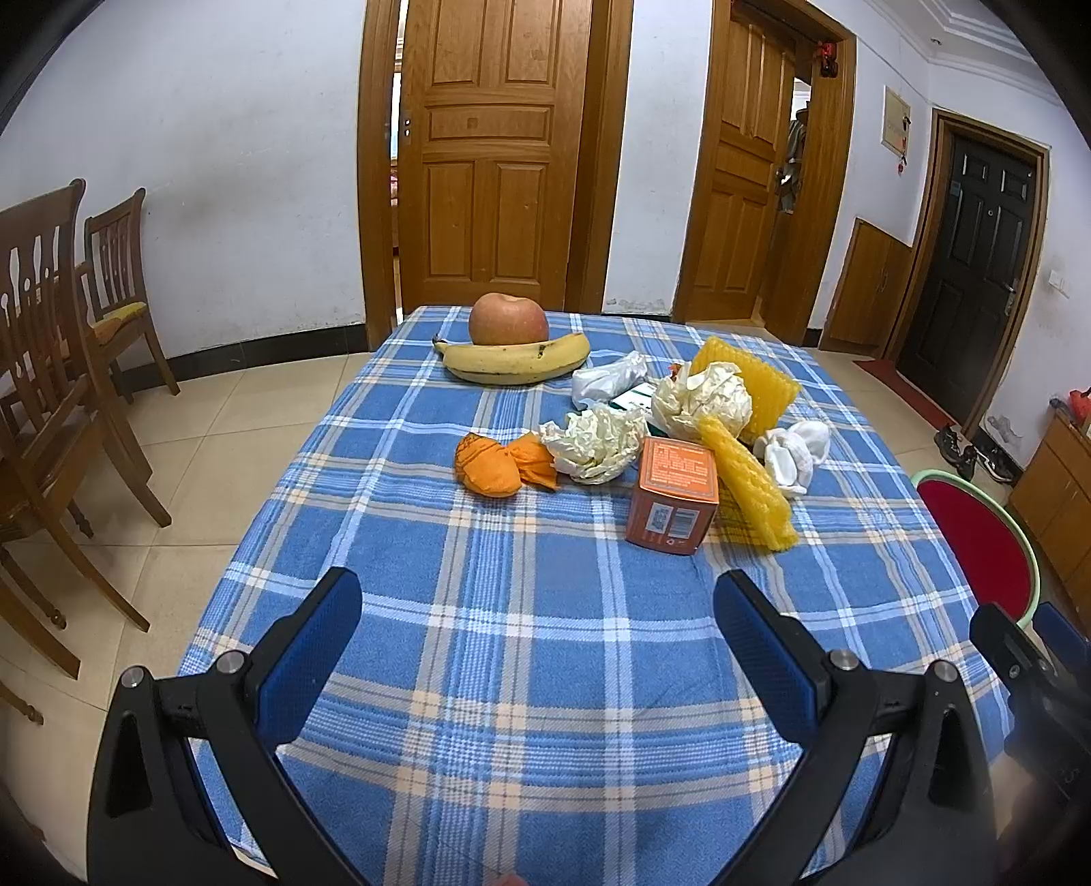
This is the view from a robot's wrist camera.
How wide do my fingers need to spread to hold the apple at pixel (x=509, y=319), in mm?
71 millimetres.
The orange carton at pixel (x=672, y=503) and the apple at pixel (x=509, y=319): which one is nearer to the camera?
The orange carton.
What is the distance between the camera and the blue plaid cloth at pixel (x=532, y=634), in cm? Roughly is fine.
19 centimetres.
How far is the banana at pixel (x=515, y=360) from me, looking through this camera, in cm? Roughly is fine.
35 centimetres.
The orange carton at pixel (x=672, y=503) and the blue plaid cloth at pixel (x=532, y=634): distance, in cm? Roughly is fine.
10 centimetres.
